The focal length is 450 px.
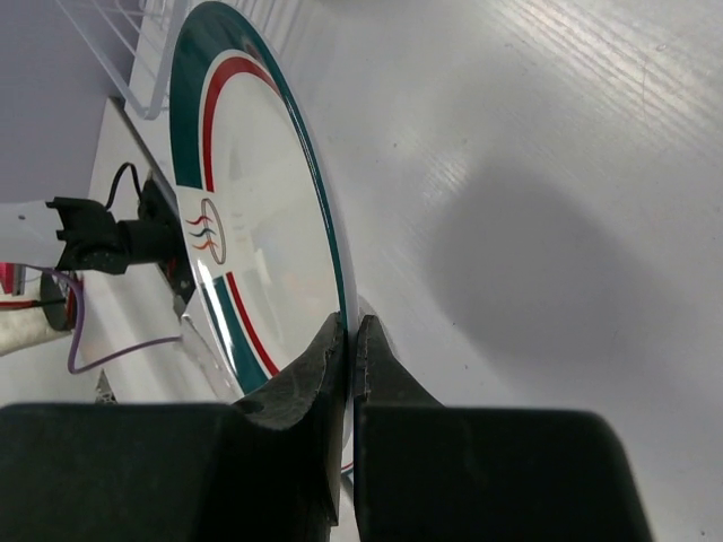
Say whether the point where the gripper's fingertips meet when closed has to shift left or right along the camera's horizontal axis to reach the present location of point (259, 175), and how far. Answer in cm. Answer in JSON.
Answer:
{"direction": "left", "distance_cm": 5.1}

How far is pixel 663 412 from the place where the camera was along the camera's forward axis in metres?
0.252

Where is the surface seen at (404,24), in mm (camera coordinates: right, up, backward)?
(27, 188, -340)

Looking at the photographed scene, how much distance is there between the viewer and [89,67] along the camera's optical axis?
688mm

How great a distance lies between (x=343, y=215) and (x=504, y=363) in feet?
0.623

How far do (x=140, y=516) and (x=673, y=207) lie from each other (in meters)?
0.281

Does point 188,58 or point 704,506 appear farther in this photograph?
point 704,506

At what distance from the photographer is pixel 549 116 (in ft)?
0.909

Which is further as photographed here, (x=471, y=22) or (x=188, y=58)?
(x=471, y=22)

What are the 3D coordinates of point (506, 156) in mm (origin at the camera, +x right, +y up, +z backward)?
(92, 76, -298)

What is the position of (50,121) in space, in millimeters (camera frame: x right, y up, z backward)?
(-521, 239, -713)

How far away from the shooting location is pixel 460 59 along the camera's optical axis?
0.313 m

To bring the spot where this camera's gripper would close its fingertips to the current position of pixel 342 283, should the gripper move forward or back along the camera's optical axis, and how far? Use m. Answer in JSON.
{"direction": "back", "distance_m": 0.018}

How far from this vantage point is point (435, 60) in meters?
0.326

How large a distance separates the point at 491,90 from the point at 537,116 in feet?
0.126

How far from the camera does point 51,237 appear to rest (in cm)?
49.5

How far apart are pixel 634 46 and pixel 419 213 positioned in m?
0.172

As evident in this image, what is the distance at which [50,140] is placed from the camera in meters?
0.735

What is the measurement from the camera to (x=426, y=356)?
0.363 m

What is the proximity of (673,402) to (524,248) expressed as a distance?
0.123m

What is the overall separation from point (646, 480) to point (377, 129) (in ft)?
1.020

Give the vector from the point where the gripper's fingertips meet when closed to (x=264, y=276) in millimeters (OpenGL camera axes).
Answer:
(-54, 14, -99)

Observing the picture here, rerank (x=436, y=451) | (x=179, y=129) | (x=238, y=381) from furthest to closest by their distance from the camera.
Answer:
1. (x=238, y=381)
2. (x=179, y=129)
3. (x=436, y=451)

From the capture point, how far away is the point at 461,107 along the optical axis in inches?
12.46

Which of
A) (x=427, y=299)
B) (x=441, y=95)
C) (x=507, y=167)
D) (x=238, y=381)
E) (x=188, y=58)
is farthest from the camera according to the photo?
(x=427, y=299)

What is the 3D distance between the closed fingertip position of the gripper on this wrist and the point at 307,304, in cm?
7.3

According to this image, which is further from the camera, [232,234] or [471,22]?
[471,22]
